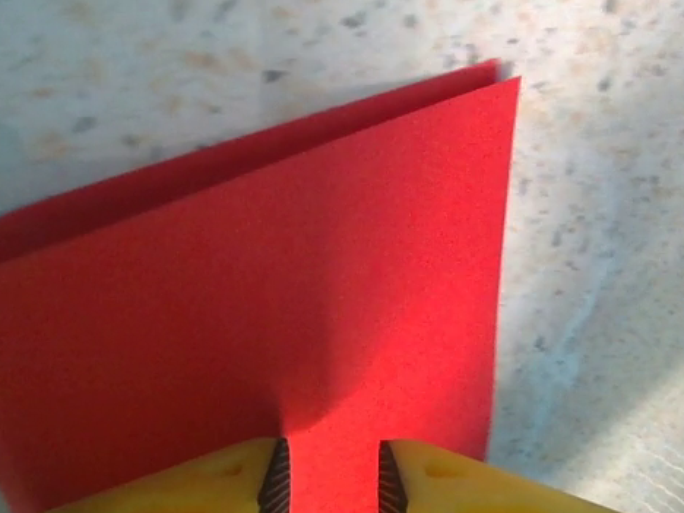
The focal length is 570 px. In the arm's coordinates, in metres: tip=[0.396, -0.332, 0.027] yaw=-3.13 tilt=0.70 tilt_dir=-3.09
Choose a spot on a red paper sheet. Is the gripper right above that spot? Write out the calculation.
Red paper sheet: at (291, 278)
Where the gripper would land: (296, 431)
Gap right in the picture ≈ -0.001 m
Gap up in the picture ≈ 0.030 m
Picture right, in the arm's axes = (cos(yaw), sin(yaw)) = (cos(-3.13), sin(-3.13)) = (-1.000, -0.012)
Picture up, in the arm's axes = (-sin(yaw), cos(yaw)) = (0.012, -1.000)
Move = gap right × picture right + gap up × picture up = -0.001 × (-1.000, -0.012) + 0.030 × (0.012, -1.000) = (0.001, -0.030) m
Target = tip + move = (0.396, -0.332) + (0.001, -0.030) = (0.397, -0.362) m
Length of the move = √(0.001² + (-0.030)²) = 0.030 m
Lined up (within 0.02 m)? 0.030 ≥ 0.02, so no
